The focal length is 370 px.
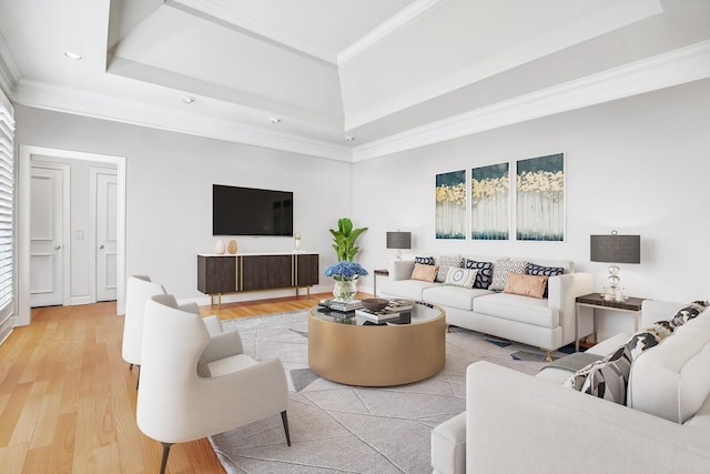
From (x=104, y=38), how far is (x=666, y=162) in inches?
212

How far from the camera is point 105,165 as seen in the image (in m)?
6.06

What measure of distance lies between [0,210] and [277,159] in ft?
12.1

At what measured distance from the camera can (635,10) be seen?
2.95 m

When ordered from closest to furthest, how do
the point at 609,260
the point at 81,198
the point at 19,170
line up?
the point at 609,260
the point at 19,170
the point at 81,198

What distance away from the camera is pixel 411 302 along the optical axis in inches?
138

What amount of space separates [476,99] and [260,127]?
3.30 m

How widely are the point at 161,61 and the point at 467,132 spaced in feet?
13.1

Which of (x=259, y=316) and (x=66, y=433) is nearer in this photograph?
(x=66, y=433)

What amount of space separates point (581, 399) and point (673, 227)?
3459mm

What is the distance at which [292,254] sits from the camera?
6.23 meters

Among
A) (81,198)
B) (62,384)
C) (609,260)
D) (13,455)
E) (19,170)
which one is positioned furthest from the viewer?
(81,198)

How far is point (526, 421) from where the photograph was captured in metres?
1.13

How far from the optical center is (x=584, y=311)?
3.79 m

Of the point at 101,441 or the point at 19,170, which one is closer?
the point at 101,441

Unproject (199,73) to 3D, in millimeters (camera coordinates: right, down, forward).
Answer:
(-1896, -1984, 4500)

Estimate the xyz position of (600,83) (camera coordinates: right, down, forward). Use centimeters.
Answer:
(261, -163, 393)

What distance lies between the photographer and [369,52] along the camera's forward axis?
4.44 m

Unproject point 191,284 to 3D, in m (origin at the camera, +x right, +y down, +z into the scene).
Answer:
(-2.47, 0.72, 5.59)

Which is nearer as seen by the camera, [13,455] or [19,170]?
[13,455]

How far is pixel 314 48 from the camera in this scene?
14.8ft

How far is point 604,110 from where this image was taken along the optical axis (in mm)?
3994

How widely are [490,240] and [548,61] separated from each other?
2.30 metres
